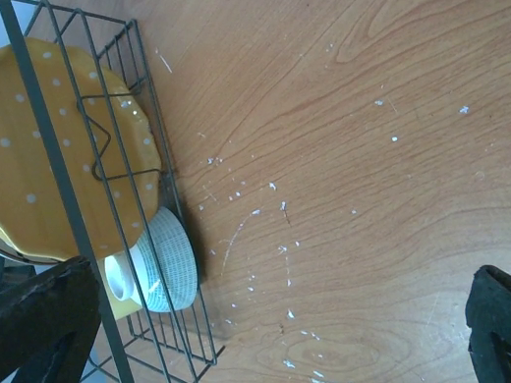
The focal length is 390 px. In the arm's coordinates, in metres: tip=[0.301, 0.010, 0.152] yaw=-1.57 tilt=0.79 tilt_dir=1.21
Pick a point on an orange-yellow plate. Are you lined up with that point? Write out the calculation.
Orange-yellow plate: pixel (11, 191)
Spot straight below the gripper: (476, 161)
Offset right in the image: about -0.260 m
Offset up in the image: about -0.038 m
Image right, in the arm's axes = (cos(yaw), sin(yaw)) = (cos(-1.57), sin(-1.57)) = (0.001, -1.000)
Image up, in the arm's axes = (-sin(yaw), cos(yaw)) = (1.000, 0.001)
Move = offset right * image right + offset up * image up = -0.260 * (0.001, -1.000) + (-0.038) * (1.000, 0.001) = (-0.038, 0.260) m
Goal = tip + move = (0.301, 0.010) + (-0.038, 0.260) = (0.263, 0.270) m
Length of the move = sqrt((-0.038)^2 + 0.260^2) = 0.263 m
Lined up (within 0.02 m)? 0.263 >= 0.02, so no
